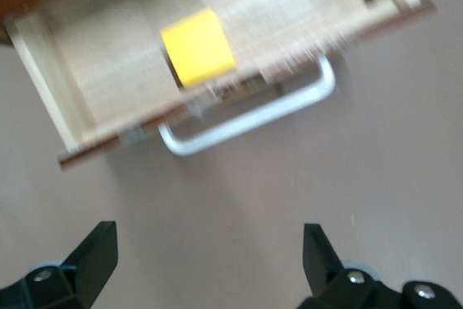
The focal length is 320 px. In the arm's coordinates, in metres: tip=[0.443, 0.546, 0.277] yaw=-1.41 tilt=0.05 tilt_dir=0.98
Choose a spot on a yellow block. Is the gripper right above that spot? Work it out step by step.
Yellow block: pixel (196, 44)
Where the gripper would land: (232, 142)
Offset right in the picture ~ -0.023 m
Offset up in the picture ~ 0.110 m
Picture right, in the arm's axes = (cos(yaw), sin(yaw)) = (cos(-1.41), sin(-1.41)) = (0.160, -0.987)
Picture up, in the arm's axes = (-sin(yaw), cos(yaw)) = (0.987, 0.160)
Move = offset right * picture right + offset up * picture up = -0.023 * (0.160, -0.987) + 0.110 * (0.987, 0.160) = (0.105, 0.040) m
Goal = tip + move = (0.443, 0.546) + (0.105, 0.040) = (0.548, 0.586) m
Distance to move = sqrt(0.105**2 + 0.040**2) = 0.112 m
Lined up (within 0.02 m)? 0.112 >= 0.02, so no
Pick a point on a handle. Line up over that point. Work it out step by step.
Handle: pixel (318, 89)
Where the gripper would land: (232, 142)
Offset right in the picture ~ 0.086 m
Offset up in the picture ~ 0.071 m
Picture right, in the arm's axes = (cos(yaw), sin(yaw)) = (cos(-1.41), sin(-1.41)) = (0.160, -0.987)
Picture up, in the arm's axes = (-sin(yaw), cos(yaw)) = (0.987, 0.160)
Move = offset right * picture right + offset up * picture up = 0.086 * (0.160, -0.987) + 0.071 * (0.987, 0.160) = (0.084, -0.074) m
Goal = tip + move = (0.443, 0.546) + (0.084, -0.074) = (0.527, 0.472) m
Distance to move = sqrt(0.084**2 + (-0.074)**2) = 0.112 m
Lined up before the move (within 0.02 m)? 0.112 >= 0.02, so no
